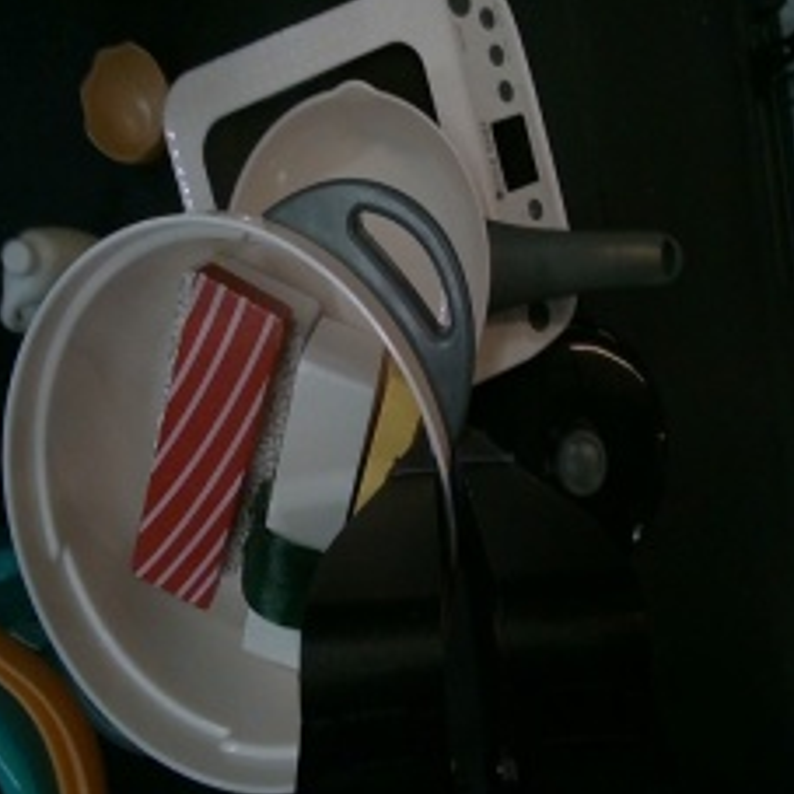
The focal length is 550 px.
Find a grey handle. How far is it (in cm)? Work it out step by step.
Position in the image: (596, 260)
Edge pixels: (491, 262), (680, 262)
Size in pixels = 680 − 491 = 189 px
Physical size ≈ 8.9 cm
Depth = focal length × physical size ÷ size in pixels = 550 × 8.9 ÷ 189 = 25.9 cm
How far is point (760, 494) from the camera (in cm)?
32.1
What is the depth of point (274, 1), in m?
0.291
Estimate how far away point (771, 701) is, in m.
0.325
